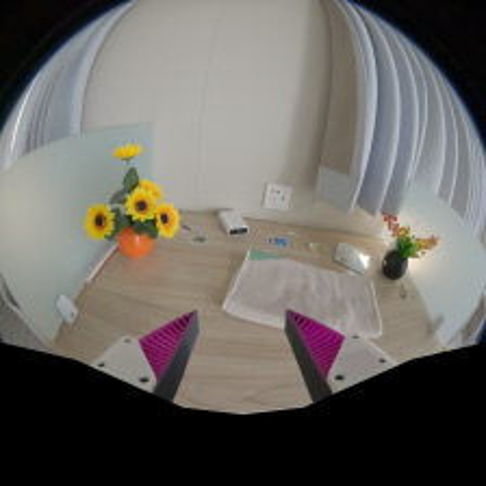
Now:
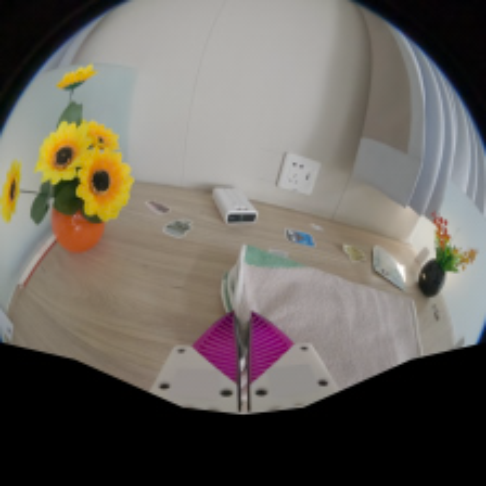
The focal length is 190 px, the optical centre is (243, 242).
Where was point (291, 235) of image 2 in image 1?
[272, 239]
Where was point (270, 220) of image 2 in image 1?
[258, 230]
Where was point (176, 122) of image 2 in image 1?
[189, 166]
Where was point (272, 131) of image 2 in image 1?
[255, 169]
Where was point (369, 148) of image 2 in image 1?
[324, 174]
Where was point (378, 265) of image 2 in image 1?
[339, 256]
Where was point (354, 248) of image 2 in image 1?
[320, 245]
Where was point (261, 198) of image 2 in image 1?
[253, 216]
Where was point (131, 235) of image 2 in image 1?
[170, 245]
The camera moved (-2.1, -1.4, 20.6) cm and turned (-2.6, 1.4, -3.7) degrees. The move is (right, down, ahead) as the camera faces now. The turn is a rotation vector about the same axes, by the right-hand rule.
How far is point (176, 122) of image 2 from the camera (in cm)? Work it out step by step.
Match in image 1: (189, 166)
Lens distortion: too large to triangulate
Depth by eye ~ 35.0 cm
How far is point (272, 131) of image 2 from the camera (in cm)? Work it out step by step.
Match in image 1: (255, 169)
Lens distortion: too large to triangulate
Depth by eye ~ 36.3 cm
